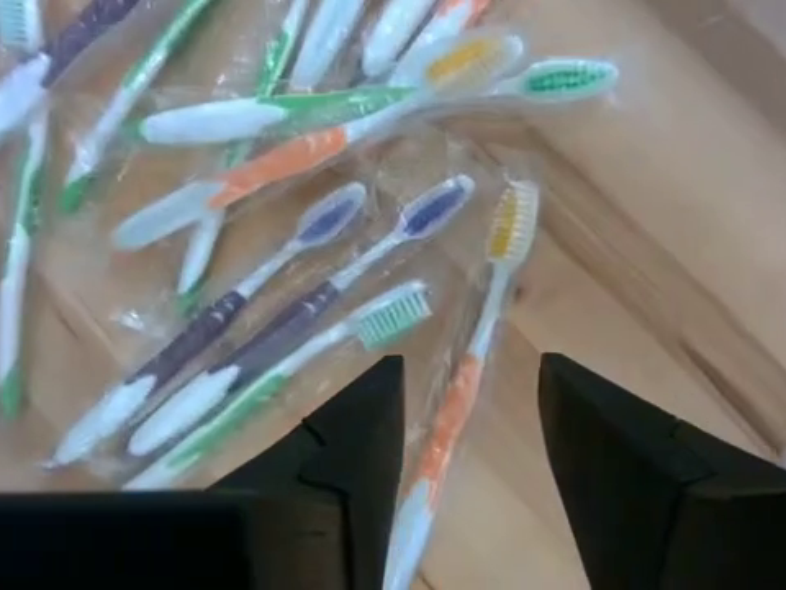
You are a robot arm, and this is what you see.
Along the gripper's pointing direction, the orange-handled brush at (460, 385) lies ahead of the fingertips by 0.081 metres.
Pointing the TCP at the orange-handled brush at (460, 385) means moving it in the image down.
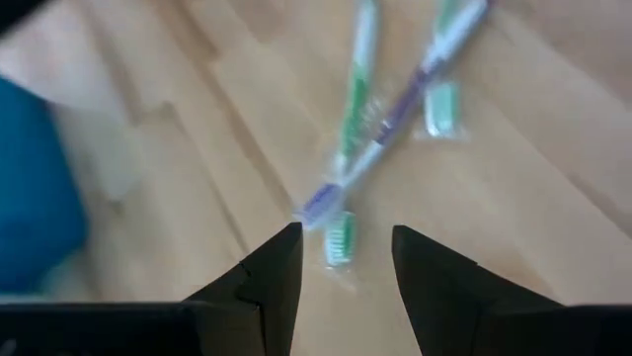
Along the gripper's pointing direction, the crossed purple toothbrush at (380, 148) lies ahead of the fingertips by 0.099 metres.
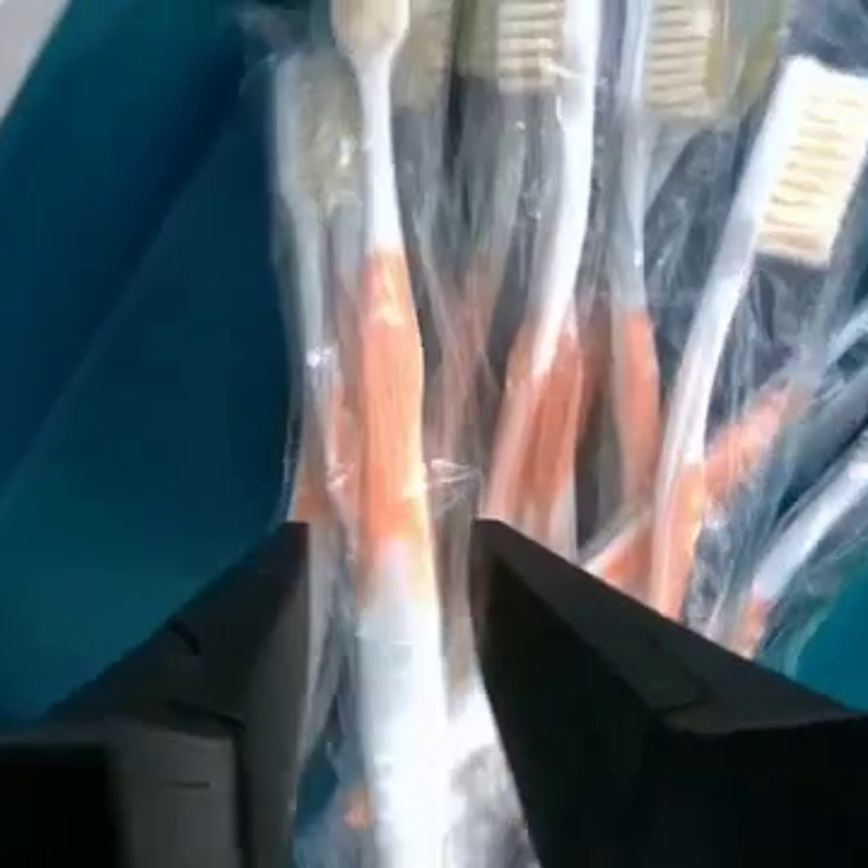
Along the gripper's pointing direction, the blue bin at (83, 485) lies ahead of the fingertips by 0.063 metres.
